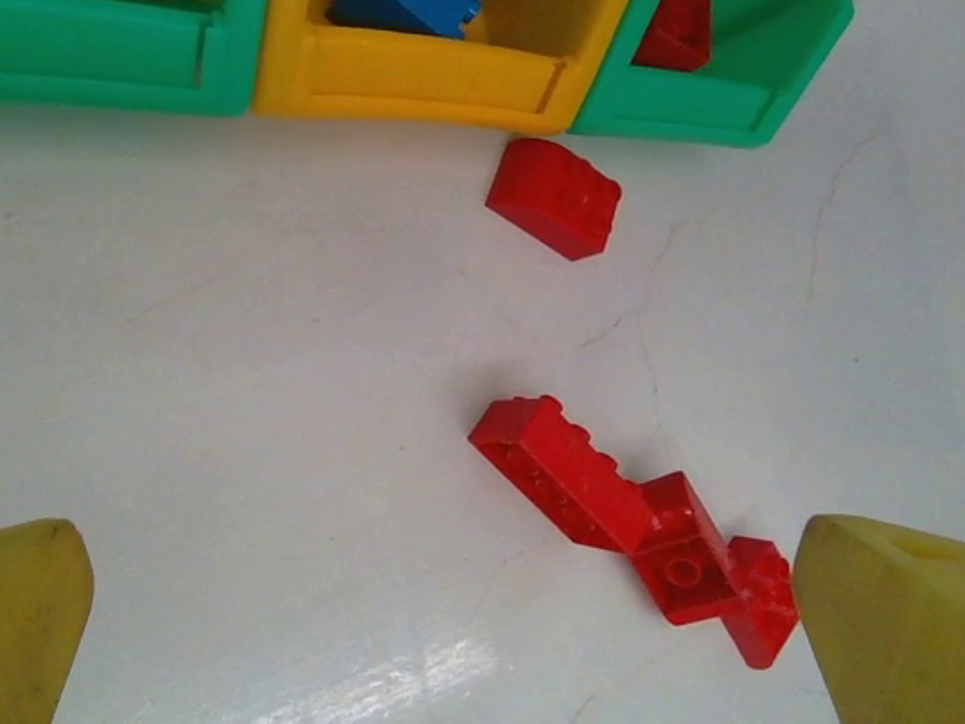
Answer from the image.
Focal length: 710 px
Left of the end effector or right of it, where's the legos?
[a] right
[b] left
a
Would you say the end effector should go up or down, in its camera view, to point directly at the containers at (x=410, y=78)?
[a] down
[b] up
b
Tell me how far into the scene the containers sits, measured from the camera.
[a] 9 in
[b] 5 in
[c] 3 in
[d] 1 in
a
